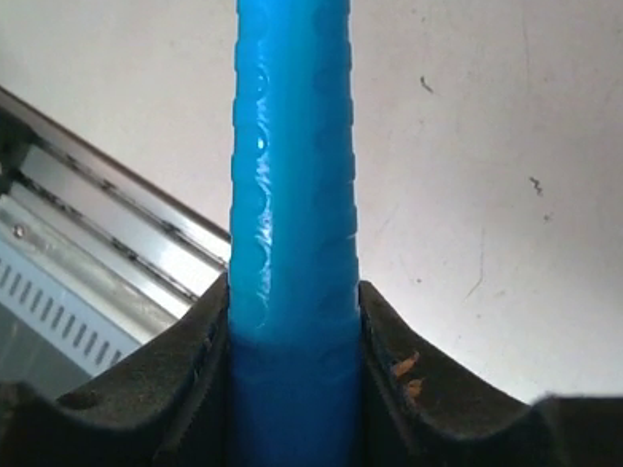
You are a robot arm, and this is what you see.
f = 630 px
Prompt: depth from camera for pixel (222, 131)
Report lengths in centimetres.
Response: around 39.9cm

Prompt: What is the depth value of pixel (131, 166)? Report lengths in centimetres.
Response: around 41.9cm

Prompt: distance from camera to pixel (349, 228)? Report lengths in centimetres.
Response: around 11.3cm

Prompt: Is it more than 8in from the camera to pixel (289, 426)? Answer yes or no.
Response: no

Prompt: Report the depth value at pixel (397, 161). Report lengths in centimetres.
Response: around 36.3cm

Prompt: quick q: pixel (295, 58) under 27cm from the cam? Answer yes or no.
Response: yes

